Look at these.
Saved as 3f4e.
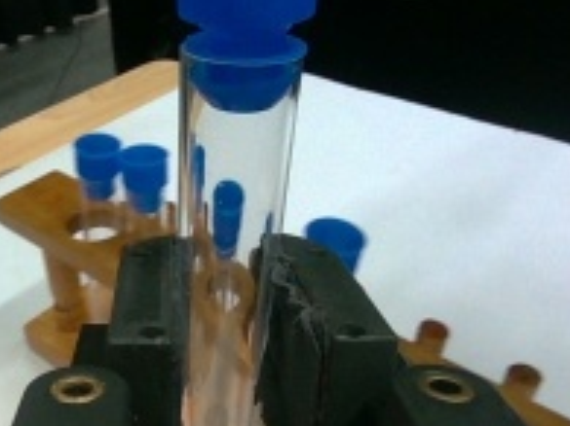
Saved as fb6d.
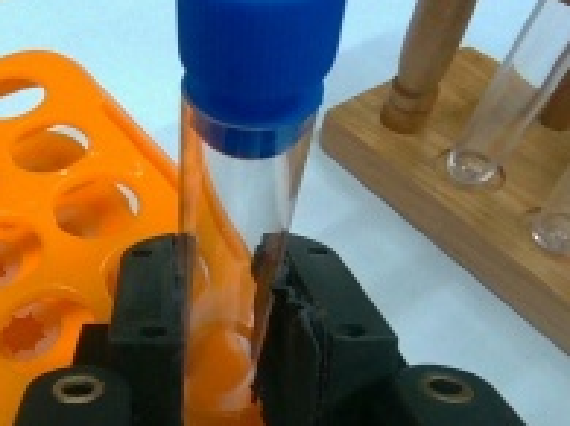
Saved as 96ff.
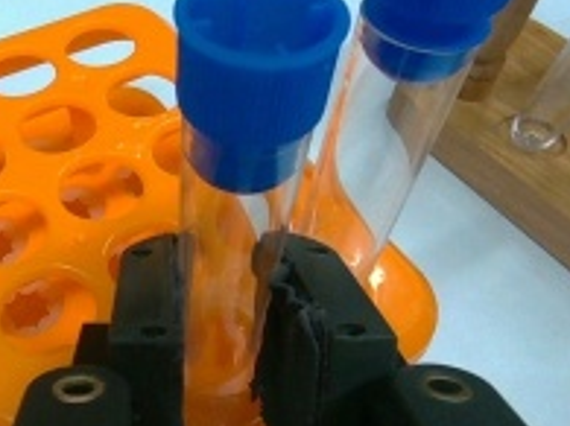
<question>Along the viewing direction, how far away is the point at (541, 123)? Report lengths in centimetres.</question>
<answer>20.3</answer>
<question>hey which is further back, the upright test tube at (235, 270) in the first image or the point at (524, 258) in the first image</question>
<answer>point at (524, 258) in the first image</answer>
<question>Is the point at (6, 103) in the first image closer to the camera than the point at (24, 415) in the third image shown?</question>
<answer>nope</answer>
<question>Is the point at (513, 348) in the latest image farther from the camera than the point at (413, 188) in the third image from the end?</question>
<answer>nope</answer>
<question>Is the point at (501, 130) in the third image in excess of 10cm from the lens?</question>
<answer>yep</answer>
